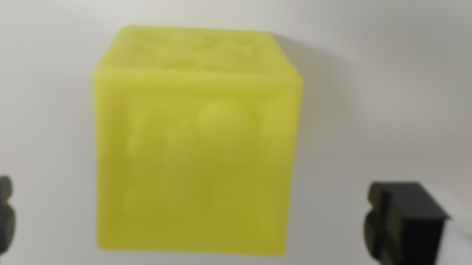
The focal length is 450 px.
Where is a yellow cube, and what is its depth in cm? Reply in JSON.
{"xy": [198, 106], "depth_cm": 11.9}
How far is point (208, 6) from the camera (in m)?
0.16
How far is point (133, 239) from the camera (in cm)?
12.7
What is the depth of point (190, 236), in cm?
12.7
